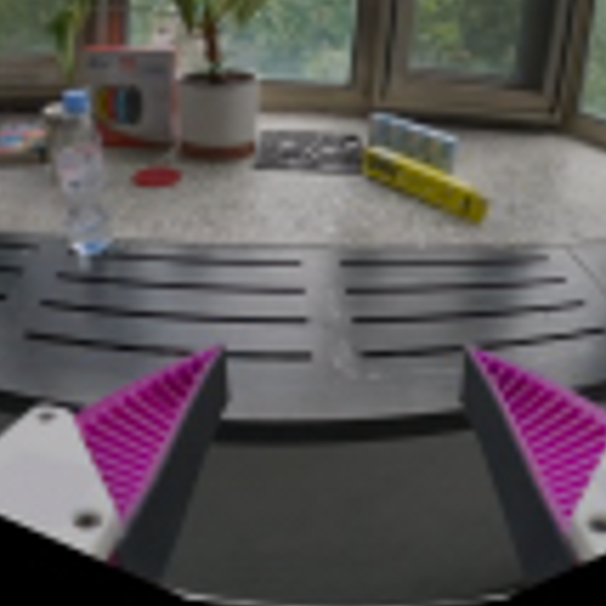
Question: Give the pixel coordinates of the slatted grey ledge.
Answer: x=280, y=291

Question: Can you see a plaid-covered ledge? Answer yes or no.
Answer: No

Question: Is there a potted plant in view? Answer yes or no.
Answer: Yes

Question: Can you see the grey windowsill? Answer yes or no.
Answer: Yes

